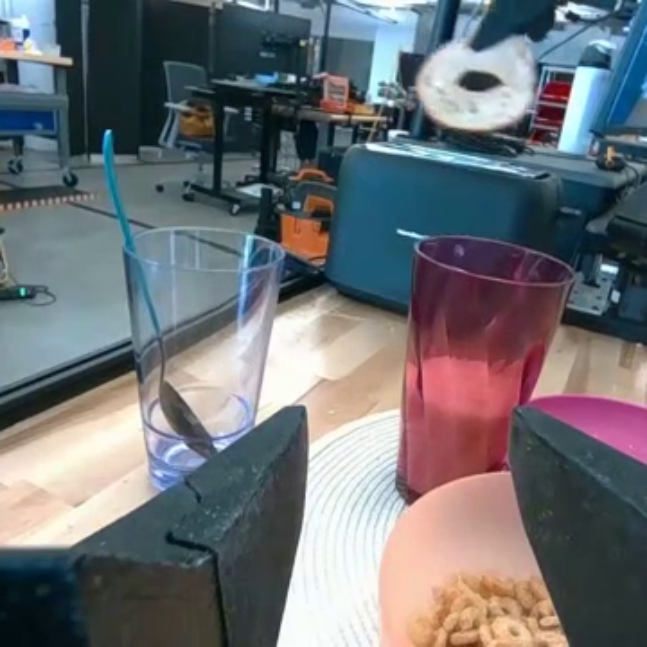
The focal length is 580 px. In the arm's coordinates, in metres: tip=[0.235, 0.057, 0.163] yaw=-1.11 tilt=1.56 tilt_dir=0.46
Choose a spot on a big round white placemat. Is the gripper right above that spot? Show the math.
Big round white placemat: at (354, 504)
Spot straight below the gripper: below the image
Error right in the image: about 0.012 m
Error up in the image: about 0.202 m
Image right, in the arm's axes = (cos(yaw), sin(yaw)) = (cos(-1.11), sin(-1.11)) = (0.445, -0.896)
Image up, in the arm's axes = (-sin(yaw), cos(yaw)) = (0.896, 0.445)
Move = error right * image right + error up * image up = 0.012 * (0.445, -0.896) + 0.202 * (0.896, 0.445) = (0.186, 0.079) m
Goal = tip + move = (0.235, 0.057) + (0.186, 0.079) = (0.421, 0.136) m
Distance to move = sqrt(0.186^2 + 0.079^2) = 0.202 m
Lined up (within 0.02 m)? 0.202 >= 0.02, so no
